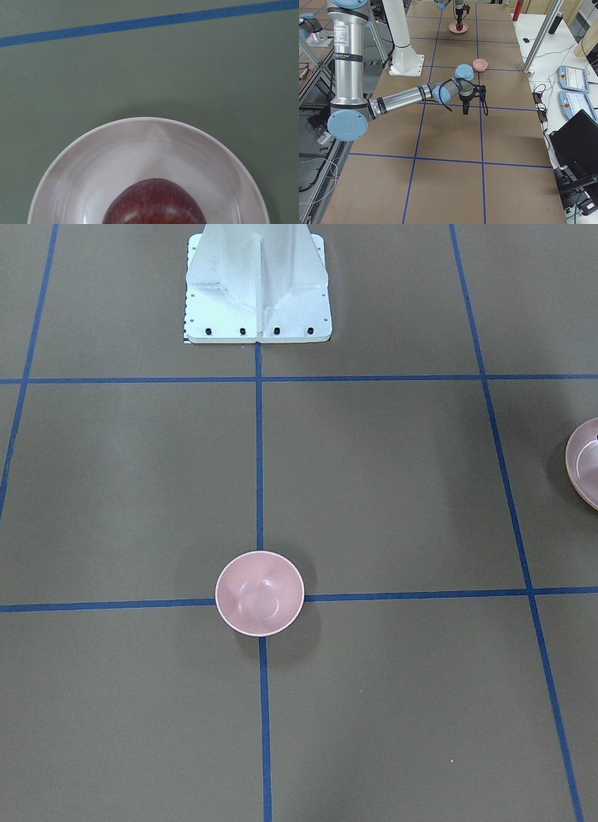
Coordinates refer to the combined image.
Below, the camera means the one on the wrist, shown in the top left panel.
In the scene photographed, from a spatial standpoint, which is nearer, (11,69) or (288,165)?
(288,165)

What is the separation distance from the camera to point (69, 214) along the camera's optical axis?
0.673 ft

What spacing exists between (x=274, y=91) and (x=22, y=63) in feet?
0.834

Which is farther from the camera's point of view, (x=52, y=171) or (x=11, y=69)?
(x=11, y=69)

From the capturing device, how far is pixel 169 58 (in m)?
0.215

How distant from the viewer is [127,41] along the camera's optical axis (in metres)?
0.219

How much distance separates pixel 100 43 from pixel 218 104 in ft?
0.435

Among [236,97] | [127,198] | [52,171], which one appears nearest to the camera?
[127,198]

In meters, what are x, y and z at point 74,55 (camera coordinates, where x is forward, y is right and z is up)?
(0.222, -0.076, 0.059)

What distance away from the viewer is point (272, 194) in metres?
0.201

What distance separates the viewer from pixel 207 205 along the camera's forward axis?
0.652 feet

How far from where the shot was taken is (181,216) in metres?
0.138

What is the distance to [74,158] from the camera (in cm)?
19.6

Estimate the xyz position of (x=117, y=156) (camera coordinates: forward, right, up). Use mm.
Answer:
(206, -31, -41)

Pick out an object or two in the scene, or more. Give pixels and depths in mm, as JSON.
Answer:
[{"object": "plate", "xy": [93, 168], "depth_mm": 205}, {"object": "apple", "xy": [154, 205], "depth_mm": 141}]

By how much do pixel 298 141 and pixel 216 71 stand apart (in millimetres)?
100

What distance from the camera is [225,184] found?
0.193 metres

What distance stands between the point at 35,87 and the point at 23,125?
1.59 inches
